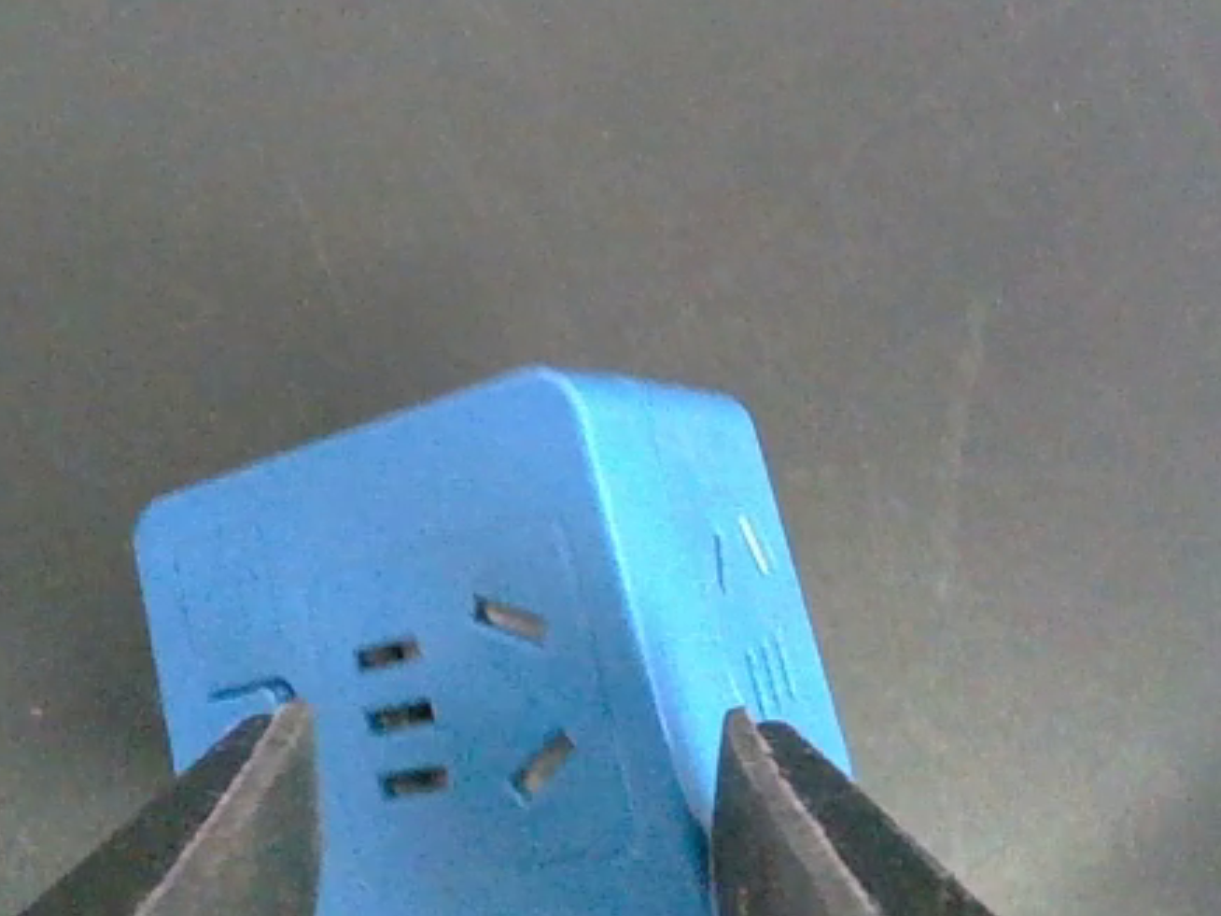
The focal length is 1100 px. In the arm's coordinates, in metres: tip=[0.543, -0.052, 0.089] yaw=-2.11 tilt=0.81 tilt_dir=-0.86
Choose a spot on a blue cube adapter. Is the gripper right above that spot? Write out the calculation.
Blue cube adapter: at (519, 584)
Where the gripper would land: (502, 776)
Error right in the picture ≈ 0.001 m
Error up in the picture ≈ 0.017 m
Picture right, in the arm's axes = (cos(yaw), sin(yaw)) = (cos(-2.11), sin(-2.11)) = (-0.513, -0.858)
Picture up, in the arm's axes = (-sin(yaw), cos(yaw)) = (0.858, -0.513)
Move = error right * picture right + error up * picture up = 0.001 * (-0.513, -0.858) + 0.017 * (0.858, -0.513) = (0.014, -0.010) m
Target = tip + move = (0.543, -0.052) + (0.014, -0.010) = (0.557, -0.062) m
Distance to move = sqrt(0.014^2 + (-0.010)^2) = 0.017 m
Lined up (within 0.02 m)? 0.017 < 0.02, so yes
